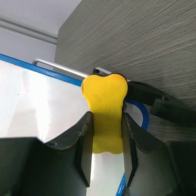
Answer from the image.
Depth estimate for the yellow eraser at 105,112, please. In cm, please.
I'd say 13.2 centimeters.
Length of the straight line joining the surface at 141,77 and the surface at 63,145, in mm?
Close to 136 millimeters.
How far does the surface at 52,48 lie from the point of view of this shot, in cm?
It's about 61.2 centimeters away.
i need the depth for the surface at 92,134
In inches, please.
The camera is 4.8 inches from the surface at 92,134.
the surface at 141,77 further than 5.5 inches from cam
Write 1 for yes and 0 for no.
1
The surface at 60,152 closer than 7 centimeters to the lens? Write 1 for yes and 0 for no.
1
